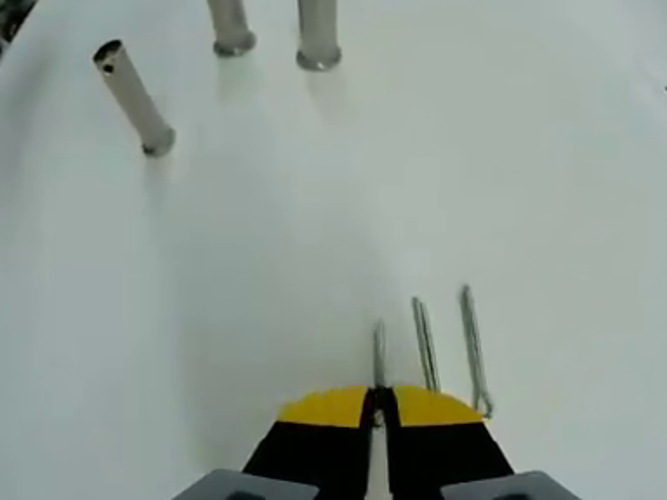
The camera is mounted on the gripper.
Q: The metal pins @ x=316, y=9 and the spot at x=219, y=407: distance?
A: 0.177 m
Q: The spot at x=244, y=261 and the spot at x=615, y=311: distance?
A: 0.167 m
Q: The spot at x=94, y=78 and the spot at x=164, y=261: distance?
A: 0.158 m
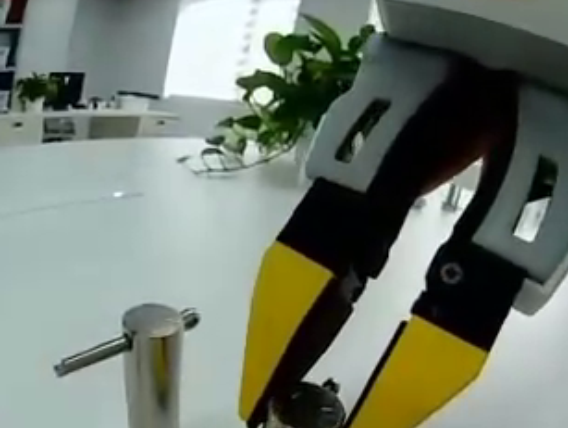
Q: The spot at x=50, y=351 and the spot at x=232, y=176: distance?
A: 0.565 m
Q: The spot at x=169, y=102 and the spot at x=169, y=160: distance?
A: 3.628 m
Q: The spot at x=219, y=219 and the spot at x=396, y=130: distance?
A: 0.354 m
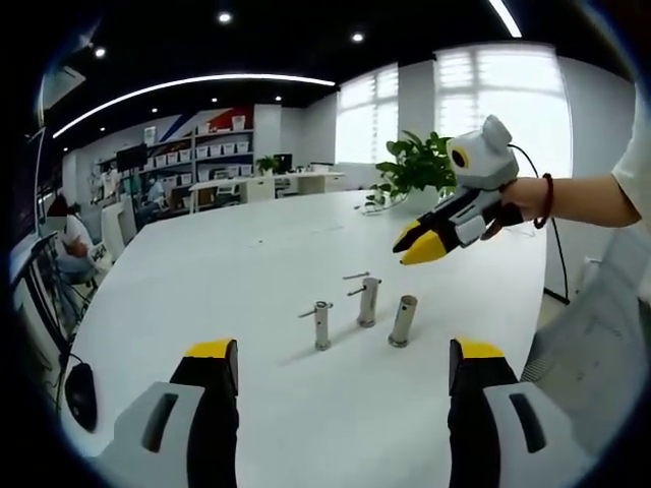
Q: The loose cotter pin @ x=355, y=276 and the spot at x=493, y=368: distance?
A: 0.329 m
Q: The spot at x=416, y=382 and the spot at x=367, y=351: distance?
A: 0.070 m
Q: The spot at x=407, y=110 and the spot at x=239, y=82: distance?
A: 3.919 m
